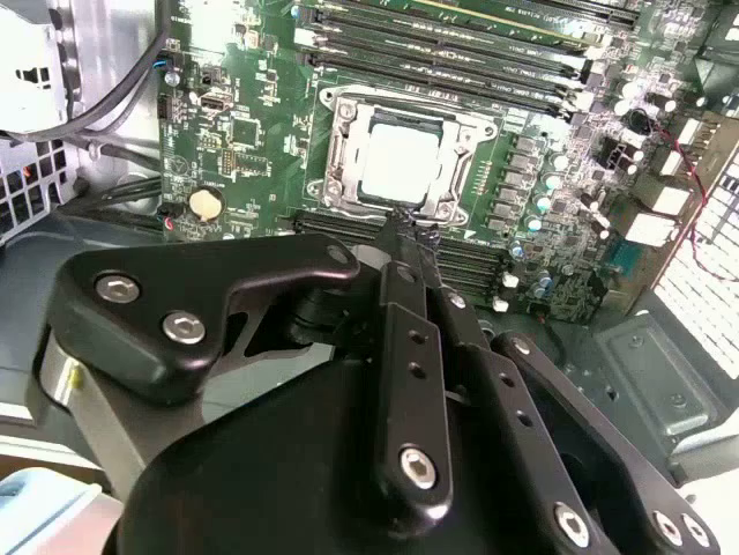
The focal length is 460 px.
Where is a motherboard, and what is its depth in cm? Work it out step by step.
Position in the image: (522, 124)
Edge pixels: (163, 161), (700, 161)
Size in pixels = 700 - 163 = 537 px
Actual size ~ 31.6 cm
Distance from the camera = focal length * actual size / size in pixels = 460 * 31.6 / 537 = 27.1 cm
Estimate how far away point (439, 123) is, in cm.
26.2
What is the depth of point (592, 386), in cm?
26.8
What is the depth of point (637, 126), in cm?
25.3
